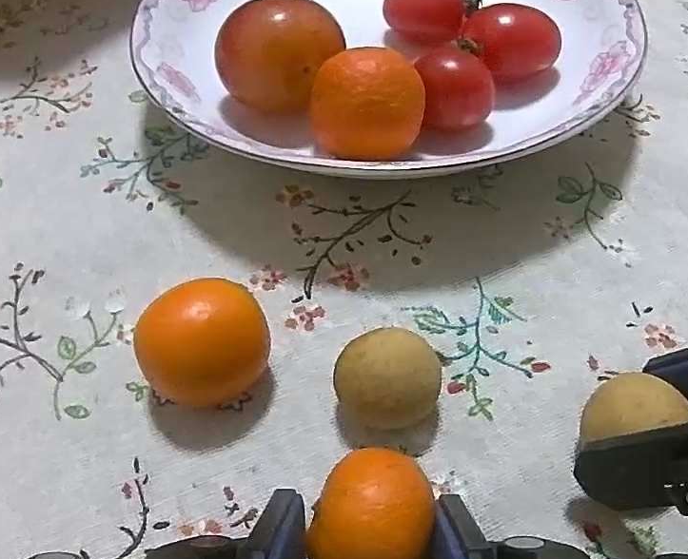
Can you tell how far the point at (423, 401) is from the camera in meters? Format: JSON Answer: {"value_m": 0.167}
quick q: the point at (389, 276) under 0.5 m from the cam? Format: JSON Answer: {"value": true}
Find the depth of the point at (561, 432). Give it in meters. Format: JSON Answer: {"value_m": 0.172}
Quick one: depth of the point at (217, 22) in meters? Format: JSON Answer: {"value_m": 0.261}
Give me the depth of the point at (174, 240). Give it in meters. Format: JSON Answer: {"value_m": 0.214}
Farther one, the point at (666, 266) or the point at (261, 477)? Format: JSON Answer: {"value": "point at (666, 266)"}
